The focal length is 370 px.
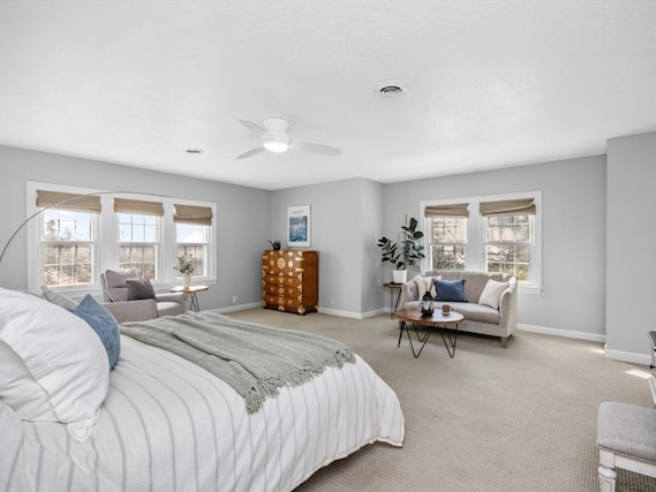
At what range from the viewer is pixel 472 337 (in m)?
4.97

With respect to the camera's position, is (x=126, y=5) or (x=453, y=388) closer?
(x=126, y=5)

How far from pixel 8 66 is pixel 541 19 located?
10.8ft

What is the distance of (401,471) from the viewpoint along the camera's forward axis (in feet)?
6.74

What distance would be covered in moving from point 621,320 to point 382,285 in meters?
3.67

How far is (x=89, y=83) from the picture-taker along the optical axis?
273 cm

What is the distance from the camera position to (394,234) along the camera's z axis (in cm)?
668

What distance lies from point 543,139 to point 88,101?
449 cm

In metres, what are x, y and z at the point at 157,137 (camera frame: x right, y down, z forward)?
(-1.85, -1.18, 4.05)

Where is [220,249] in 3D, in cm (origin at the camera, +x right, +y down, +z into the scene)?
(-196, 6, 681)

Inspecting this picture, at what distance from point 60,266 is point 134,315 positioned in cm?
158

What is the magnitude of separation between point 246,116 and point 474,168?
3.70 m

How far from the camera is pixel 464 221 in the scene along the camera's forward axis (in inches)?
234

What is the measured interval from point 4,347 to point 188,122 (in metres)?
2.78

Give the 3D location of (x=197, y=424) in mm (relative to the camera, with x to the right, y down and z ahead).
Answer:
(-503, 694, 1438)

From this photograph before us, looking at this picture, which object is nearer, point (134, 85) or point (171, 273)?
point (134, 85)

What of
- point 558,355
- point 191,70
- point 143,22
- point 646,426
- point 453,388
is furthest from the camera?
point 558,355

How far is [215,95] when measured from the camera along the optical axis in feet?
9.52

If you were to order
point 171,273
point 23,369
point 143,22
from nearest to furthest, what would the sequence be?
point 23,369 < point 143,22 < point 171,273

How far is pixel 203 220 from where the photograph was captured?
6.52m

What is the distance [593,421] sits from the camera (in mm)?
2581

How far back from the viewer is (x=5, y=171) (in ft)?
14.8
